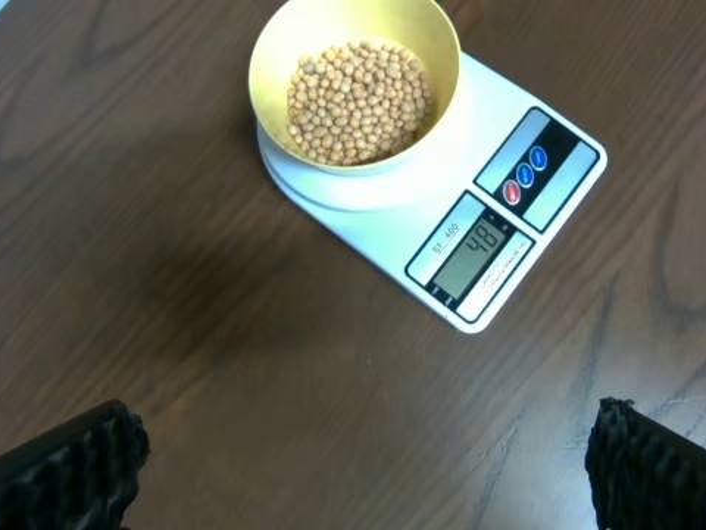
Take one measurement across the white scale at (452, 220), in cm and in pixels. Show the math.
Real size ≈ 14.9 cm
Edge pixels: (356, 248), (490, 71)
Size in pixels = √((490 - 356)² + (248 - 71)²) = 222 px
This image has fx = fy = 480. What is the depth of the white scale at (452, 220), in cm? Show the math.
Depth = focal length · real size / size in pixels = 480 · 14.9 / 222 = 32.2 cm
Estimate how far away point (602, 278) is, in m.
0.305
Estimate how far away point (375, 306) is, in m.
0.317
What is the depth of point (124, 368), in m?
0.328
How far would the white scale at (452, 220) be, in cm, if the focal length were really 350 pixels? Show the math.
Depth = focal length · real size / size in pixels = 350 · 14.9 / 222 = 23.5 cm
